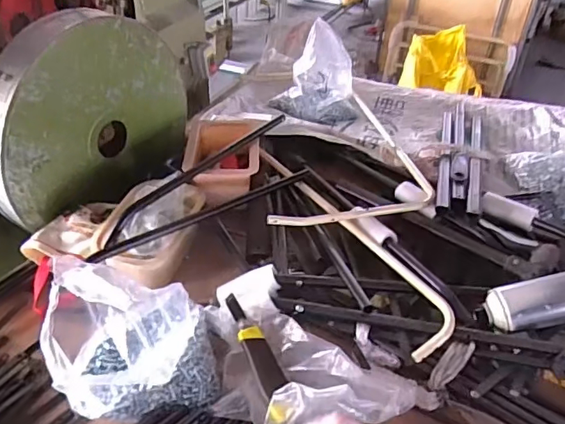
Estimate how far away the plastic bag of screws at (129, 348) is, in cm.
60.9
